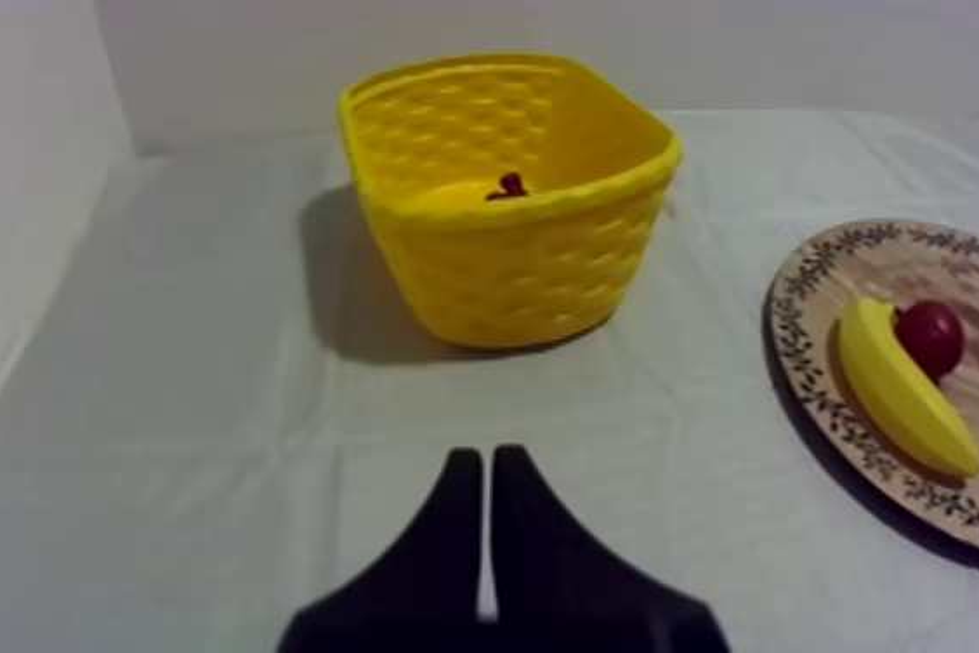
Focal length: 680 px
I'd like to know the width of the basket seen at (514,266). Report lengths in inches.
6.8 in
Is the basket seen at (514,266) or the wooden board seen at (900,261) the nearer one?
the basket
